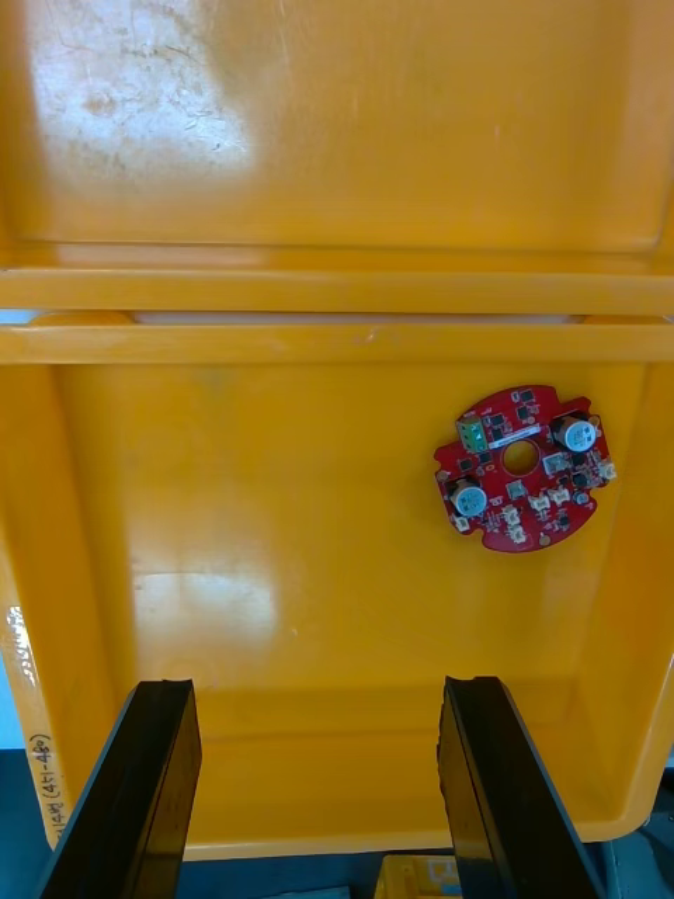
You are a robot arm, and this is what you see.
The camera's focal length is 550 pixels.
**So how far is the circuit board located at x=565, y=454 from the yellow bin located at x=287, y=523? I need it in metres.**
0.154 metres

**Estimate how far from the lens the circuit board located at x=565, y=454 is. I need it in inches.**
11.5 inches

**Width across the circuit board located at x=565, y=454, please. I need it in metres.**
0.091 metres

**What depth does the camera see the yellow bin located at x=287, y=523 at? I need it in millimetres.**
307 millimetres

